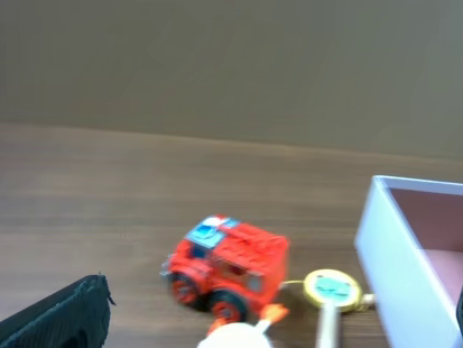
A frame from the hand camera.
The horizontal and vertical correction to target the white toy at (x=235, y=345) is 3.1 centimetres left and 13.5 centimetres down.
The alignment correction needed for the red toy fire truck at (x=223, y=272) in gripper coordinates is 4.9 centimetres left and 13.3 centimetres down.
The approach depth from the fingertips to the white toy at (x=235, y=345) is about 8.8 centimetres.
